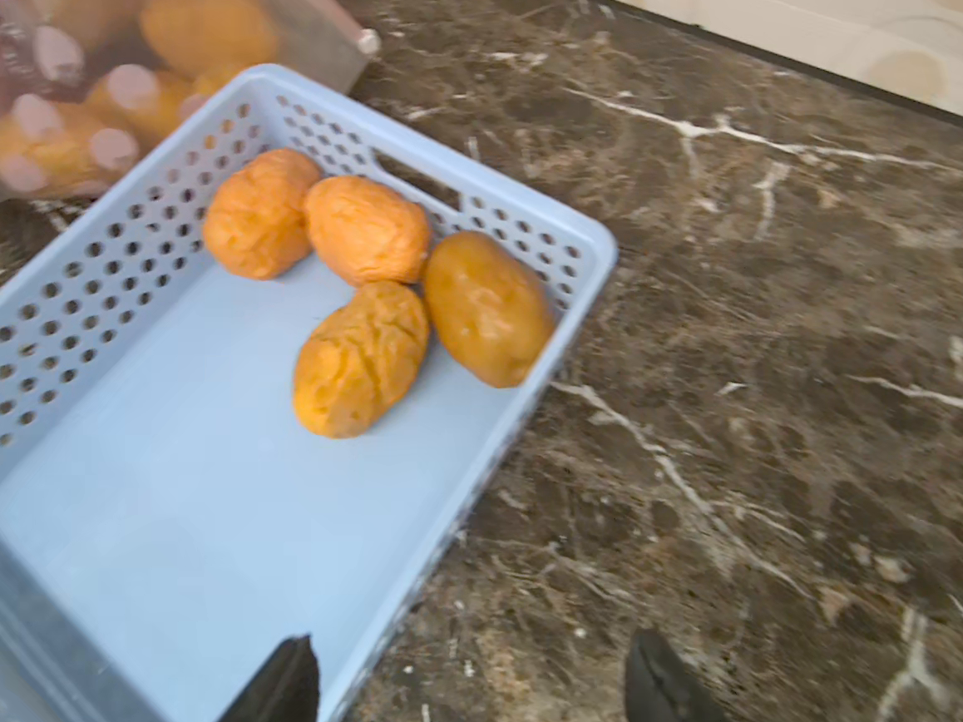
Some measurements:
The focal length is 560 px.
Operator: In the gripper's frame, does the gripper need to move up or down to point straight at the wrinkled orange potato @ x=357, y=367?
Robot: down
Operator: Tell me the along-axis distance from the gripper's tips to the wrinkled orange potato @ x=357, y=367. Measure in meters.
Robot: 0.190
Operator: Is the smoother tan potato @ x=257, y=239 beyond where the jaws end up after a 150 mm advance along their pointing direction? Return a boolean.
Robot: true
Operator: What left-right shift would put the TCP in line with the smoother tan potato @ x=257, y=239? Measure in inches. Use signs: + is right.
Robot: -5.1
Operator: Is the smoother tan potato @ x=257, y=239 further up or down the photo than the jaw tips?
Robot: up
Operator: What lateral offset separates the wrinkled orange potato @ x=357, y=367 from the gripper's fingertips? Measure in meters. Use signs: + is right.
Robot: -0.059
